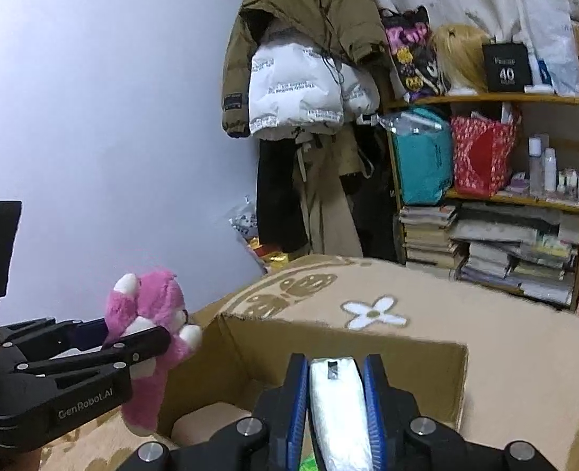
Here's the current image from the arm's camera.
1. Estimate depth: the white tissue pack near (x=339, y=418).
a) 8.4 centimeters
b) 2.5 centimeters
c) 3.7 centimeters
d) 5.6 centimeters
a)
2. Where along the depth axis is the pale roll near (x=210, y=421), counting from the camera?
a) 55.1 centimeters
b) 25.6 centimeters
b)
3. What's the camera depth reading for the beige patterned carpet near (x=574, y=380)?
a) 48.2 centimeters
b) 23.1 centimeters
b)
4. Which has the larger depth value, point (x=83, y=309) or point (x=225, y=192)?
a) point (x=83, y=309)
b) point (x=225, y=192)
b)
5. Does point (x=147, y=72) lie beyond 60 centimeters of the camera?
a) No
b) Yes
b)
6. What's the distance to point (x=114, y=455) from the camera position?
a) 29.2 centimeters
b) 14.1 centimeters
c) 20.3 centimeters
a)
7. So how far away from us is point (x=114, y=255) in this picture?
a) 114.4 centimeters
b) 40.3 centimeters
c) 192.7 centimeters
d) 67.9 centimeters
a)
